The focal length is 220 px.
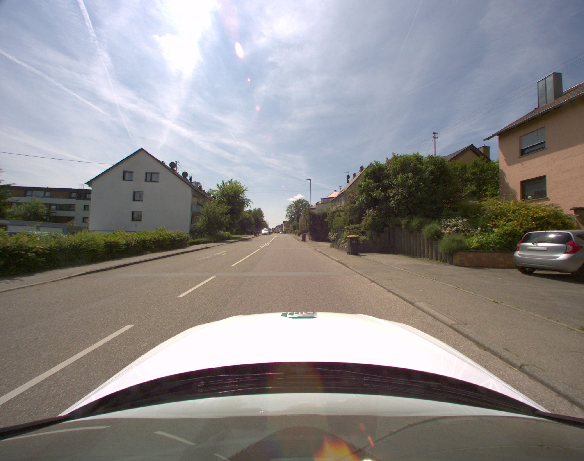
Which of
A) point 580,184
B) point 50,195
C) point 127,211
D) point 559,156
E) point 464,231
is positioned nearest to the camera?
point 464,231

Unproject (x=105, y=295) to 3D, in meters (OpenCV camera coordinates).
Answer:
(-4.69, 1.61, 5.38)

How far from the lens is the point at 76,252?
8.93 meters

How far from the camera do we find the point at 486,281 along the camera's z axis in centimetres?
591

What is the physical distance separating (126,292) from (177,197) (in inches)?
1068

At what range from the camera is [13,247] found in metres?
6.90

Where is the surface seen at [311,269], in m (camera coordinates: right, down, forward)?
(0.60, 1.55, 8.54)

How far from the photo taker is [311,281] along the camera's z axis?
669 cm

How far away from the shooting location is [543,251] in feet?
22.1

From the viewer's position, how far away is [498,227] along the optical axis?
32.9ft

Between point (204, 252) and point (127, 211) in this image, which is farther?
point (127, 211)

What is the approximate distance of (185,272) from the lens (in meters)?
8.18

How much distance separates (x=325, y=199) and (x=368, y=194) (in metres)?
50.5

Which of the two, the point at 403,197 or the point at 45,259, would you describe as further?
the point at 403,197

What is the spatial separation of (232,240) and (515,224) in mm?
25686

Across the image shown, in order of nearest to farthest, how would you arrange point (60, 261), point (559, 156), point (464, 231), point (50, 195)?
point (60, 261) → point (464, 231) → point (559, 156) → point (50, 195)

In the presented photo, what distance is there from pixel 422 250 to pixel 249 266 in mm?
8503

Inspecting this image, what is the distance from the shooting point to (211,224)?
26061 mm

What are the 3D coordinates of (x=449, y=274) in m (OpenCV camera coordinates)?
(4.84, 1.40, 6.88)

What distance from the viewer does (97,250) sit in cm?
968

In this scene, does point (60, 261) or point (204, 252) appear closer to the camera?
point (60, 261)

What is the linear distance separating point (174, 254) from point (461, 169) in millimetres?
21136

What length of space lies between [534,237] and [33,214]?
246 feet
